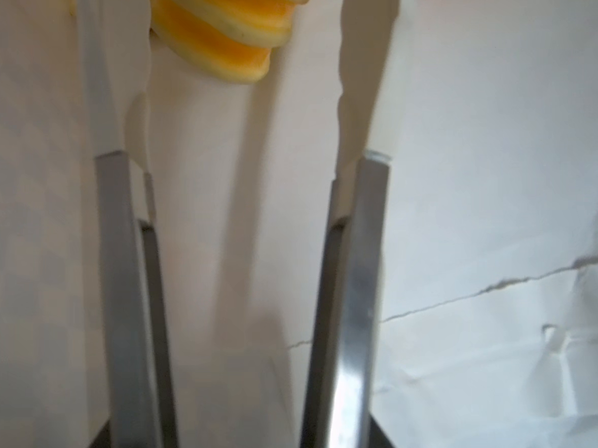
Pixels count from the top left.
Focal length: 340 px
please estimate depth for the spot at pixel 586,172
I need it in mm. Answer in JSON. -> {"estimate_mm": 147}
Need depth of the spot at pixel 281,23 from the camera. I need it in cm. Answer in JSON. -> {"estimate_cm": 14}
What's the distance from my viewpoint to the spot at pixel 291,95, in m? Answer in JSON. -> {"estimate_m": 0.16}
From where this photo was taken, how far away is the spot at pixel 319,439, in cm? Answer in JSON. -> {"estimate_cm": 7}
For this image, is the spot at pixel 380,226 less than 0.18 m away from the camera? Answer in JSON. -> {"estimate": true}
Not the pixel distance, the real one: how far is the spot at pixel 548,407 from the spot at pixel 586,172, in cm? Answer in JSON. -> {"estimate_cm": 8}
